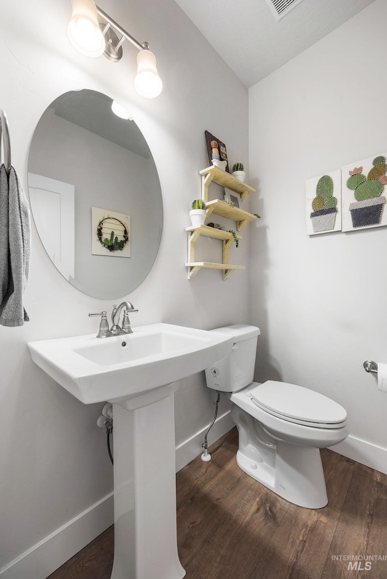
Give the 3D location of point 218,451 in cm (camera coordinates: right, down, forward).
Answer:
(16, 102, 157)

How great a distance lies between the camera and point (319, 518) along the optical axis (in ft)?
3.67

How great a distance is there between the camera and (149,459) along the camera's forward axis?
80 cm

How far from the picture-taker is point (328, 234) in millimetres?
1578

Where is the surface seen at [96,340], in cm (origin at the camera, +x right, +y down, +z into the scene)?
(-37, 19, 94)

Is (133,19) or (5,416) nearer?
(5,416)

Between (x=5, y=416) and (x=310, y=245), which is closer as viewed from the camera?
(x=5, y=416)

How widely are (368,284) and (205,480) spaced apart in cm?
142

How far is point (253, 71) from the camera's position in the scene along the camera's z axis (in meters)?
1.82

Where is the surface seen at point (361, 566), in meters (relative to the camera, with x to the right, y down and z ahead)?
(0.62, 1.03, 0.92)

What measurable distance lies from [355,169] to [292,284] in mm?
774

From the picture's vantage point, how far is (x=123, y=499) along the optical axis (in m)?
0.83

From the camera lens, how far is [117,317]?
108 centimetres

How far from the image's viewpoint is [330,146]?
5.13ft

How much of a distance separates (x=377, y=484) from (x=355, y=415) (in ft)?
1.09

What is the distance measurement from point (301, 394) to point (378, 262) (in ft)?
2.81

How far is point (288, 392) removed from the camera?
134 centimetres

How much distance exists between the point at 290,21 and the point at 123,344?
206 cm

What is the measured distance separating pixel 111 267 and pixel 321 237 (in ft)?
4.32

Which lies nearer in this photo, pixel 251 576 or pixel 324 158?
pixel 251 576

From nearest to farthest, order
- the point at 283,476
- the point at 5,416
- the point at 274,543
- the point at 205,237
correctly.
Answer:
1. the point at 5,416
2. the point at 274,543
3. the point at 283,476
4. the point at 205,237

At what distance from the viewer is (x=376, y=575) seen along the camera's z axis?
2.92 feet

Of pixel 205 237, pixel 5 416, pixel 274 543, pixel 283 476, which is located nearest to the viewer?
pixel 5 416
